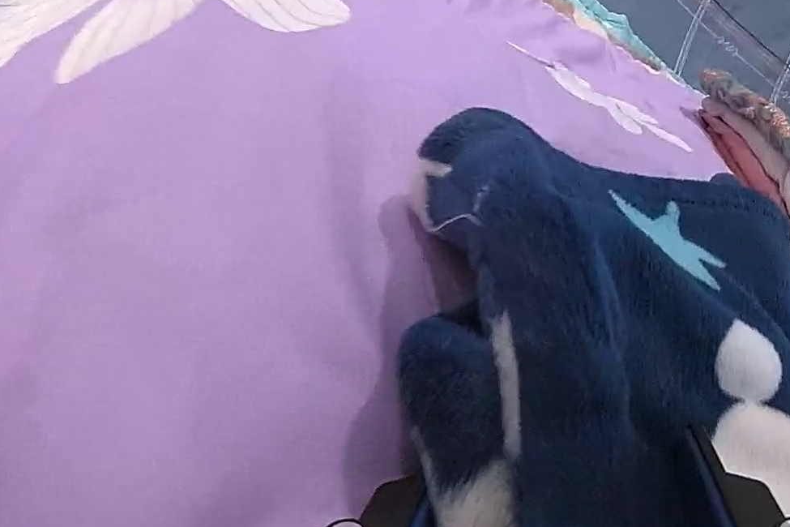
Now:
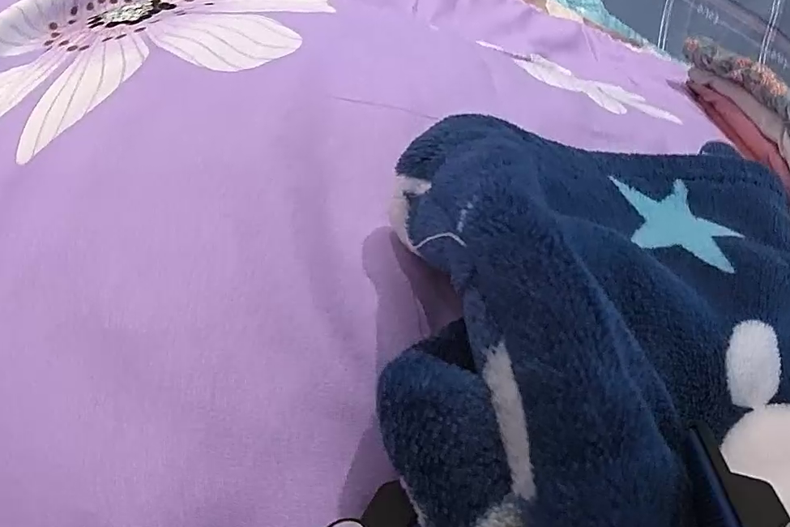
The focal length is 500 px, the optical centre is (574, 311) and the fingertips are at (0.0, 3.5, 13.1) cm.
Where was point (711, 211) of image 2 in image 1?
[700, 235]
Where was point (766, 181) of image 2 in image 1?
[760, 207]
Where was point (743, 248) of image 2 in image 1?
[728, 276]
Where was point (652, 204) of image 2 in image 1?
[646, 221]
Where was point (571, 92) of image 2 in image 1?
[594, 106]
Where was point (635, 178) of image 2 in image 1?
[633, 195]
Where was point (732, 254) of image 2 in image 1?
[718, 279]
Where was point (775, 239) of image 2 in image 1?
[765, 267]
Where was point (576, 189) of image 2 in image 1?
[578, 194]
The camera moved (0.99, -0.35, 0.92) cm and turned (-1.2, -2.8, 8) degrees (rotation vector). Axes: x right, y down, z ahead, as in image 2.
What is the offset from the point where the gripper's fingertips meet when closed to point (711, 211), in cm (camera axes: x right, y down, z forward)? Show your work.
Same point in image 1: (700, 235)
Lens distortion: small
Corrected for the turn = (700, 235) rotated by (1.2, 2.8, -8) degrees = (714, 204)
Parallax in y = 204 − 211 = -7 px, too small to triangulate
Depth ≈ 19.2 cm
Right of the camera ≈ 5.5 cm
Down from the camera ≈ -4.0 cm
Offset = (right, down, depth) − fingertips = (5.5, -4.0, 19.2) − (0.0, 3.5, 13.1) = (5.5, -7.5, 6.1) cm
If I closed now, would that point be between the fingertips? no
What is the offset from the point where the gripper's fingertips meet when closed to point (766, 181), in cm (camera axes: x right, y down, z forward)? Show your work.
Same point in image 1: (760, 207)
Lens distortion: too large to triangulate
Depth ≈ 22.2 cm
Right of the camera ≈ 9.3 cm
Down from the camera ≈ -6.3 cm
Offset = (right, down, depth) − fingertips = (9.3, -6.3, 22.2) − (0.0, 3.5, 13.1) = (9.3, -9.8, 9.1) cm
If I closed now, would that point be between the fingertips? no
